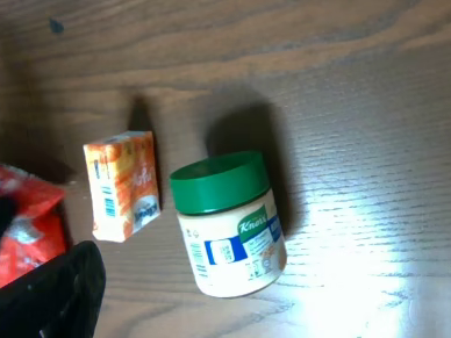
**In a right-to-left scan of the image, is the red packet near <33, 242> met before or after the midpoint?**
after

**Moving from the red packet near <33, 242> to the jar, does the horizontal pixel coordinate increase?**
yes

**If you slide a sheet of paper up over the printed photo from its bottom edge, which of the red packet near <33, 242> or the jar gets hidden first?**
the red packet

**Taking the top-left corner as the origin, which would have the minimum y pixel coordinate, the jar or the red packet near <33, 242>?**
the jar

